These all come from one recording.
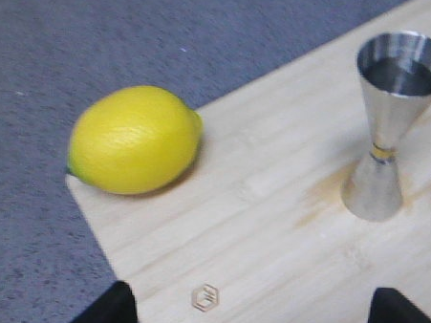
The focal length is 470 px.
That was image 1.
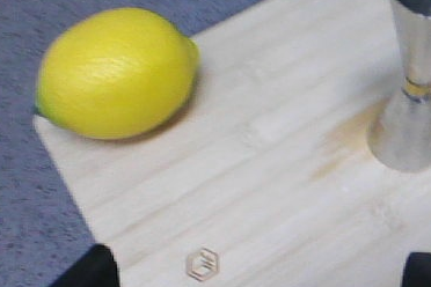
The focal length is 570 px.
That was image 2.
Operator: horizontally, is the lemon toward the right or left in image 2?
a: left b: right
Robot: a: left
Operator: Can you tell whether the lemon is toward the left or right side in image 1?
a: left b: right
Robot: a: left
